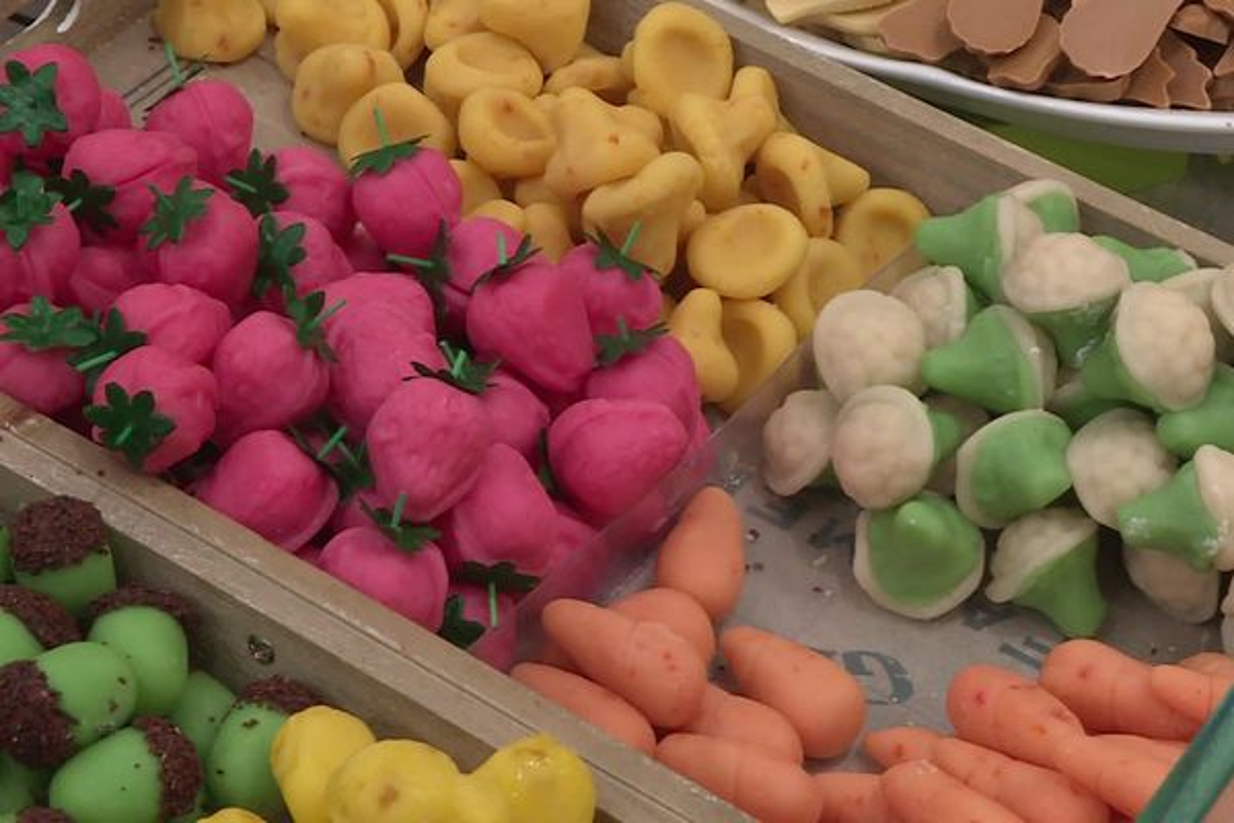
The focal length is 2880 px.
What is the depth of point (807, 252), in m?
0.710
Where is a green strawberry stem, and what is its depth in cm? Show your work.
Pixel: (130, 422)
Edges: (101, 404), (159, 445)
Size in the image = √((159 - 101)² + (445 - 404)²) = 71 px
Physical size ≈ 1.4 cm
Distance from the camera = focal length · physical size / size in the image = 2880 · 1.4 / 71 = 56.8 cm
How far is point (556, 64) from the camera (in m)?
0.752
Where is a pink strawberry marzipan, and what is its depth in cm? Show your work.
Pixel: (426, 447)
Edges: (412, 519), (441, 381)
Size in the image = √((441 - 412)² + (519 - 381)²) = 141 px
Physical size ≈ 3.0 cm
Distance from the camera = focal length · physical size / size in the image = 2880 · 3.0 / 141 = 61.3 cm
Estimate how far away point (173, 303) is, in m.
0.616
